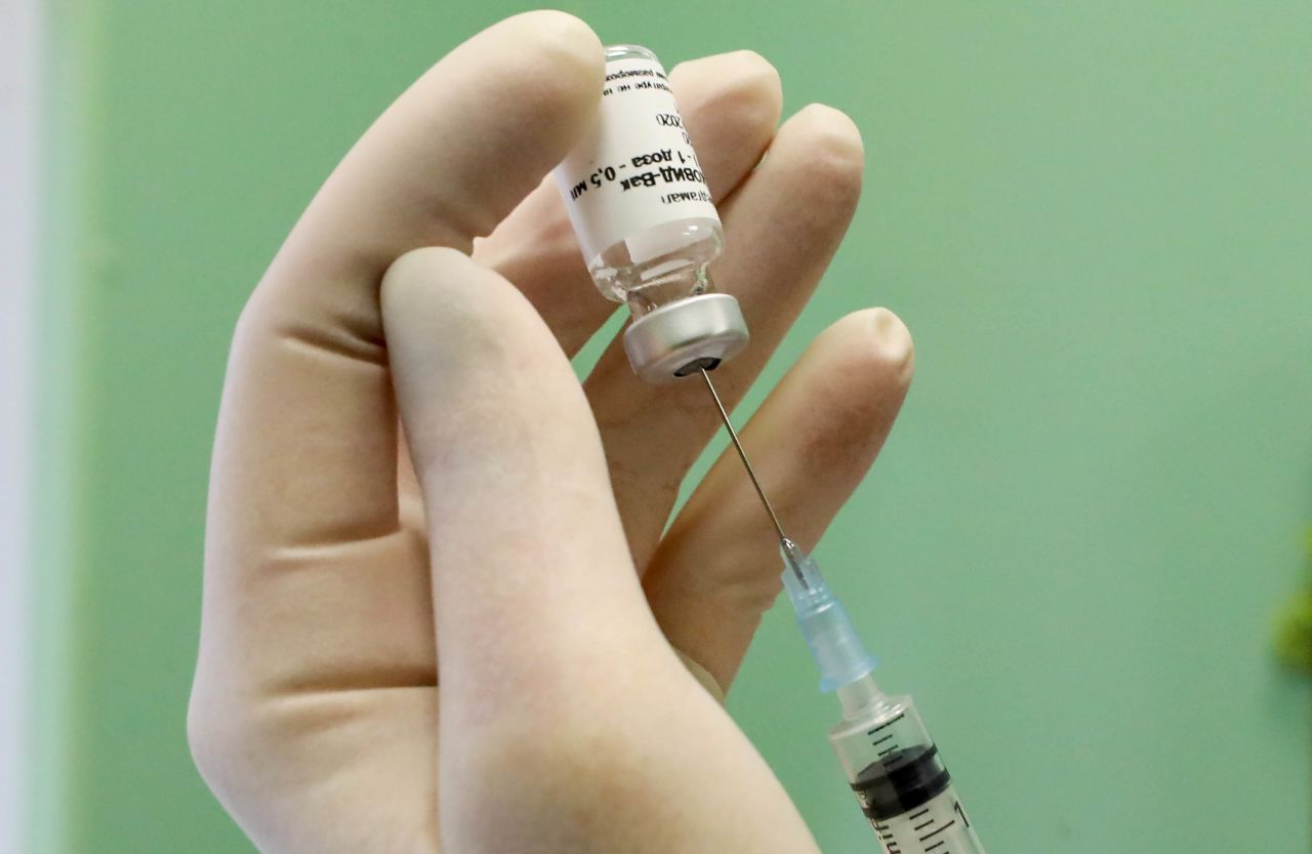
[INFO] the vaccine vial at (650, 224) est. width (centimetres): 1.4
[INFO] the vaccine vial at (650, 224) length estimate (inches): 1.4
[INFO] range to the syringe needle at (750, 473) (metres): 0.143
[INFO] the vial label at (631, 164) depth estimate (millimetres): 129
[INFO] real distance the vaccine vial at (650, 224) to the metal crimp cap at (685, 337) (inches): 0.5
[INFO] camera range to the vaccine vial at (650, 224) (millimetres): 128
